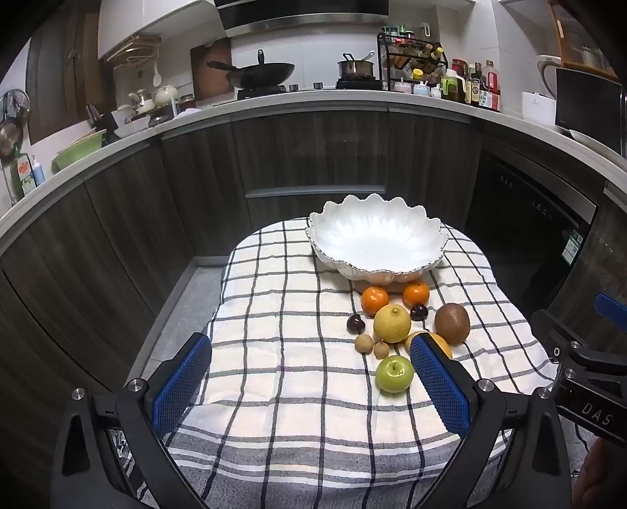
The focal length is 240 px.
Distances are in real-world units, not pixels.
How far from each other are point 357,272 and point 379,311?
0.275 feet

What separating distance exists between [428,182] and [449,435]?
0.93 meters

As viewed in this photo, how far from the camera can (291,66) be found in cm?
81.9

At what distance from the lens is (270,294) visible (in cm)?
43.5

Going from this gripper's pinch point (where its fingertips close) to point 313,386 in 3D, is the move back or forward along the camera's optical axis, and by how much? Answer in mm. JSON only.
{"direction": "forward", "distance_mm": 161}

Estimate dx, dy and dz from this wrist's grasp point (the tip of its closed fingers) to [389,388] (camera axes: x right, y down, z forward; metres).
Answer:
(0.095, 0.113, 0.123)

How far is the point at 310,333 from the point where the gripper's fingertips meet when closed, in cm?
24.3

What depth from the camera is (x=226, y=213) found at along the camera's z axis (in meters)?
1.05

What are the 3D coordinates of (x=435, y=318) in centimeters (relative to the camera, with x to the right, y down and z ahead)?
(19.1, 8.1, 33.0)

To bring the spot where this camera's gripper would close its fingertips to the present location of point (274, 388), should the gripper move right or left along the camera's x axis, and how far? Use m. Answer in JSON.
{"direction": "left", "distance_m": 0.048}

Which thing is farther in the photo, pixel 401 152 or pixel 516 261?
pixel 401 152

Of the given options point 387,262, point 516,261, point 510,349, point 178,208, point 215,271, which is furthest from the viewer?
point 215,271

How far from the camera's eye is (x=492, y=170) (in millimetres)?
660

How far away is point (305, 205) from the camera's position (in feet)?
3.30

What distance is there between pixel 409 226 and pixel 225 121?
775mm

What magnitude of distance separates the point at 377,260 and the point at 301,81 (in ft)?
4.04

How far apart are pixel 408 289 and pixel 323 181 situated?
26.86 inches

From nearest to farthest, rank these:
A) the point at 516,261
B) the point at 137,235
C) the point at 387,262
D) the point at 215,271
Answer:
1. the point at 387,262
2. the point at 516,261
3. the point at 137,235
4. the point at 215,271

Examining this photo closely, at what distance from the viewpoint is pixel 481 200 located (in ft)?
2.57

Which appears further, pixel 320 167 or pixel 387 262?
pixel 320 167

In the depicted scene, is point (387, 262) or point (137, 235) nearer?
point (387, 262)

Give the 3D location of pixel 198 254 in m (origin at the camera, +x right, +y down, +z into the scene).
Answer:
(-0.618, -0.063, 1.230)

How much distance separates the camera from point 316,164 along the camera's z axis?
888 mm

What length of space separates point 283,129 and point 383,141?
0.38m

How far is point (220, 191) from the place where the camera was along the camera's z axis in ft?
3.21

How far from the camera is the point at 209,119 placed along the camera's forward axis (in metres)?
0.76

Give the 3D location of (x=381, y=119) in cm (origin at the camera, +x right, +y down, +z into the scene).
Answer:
(26.2, -54.2, 74.3)
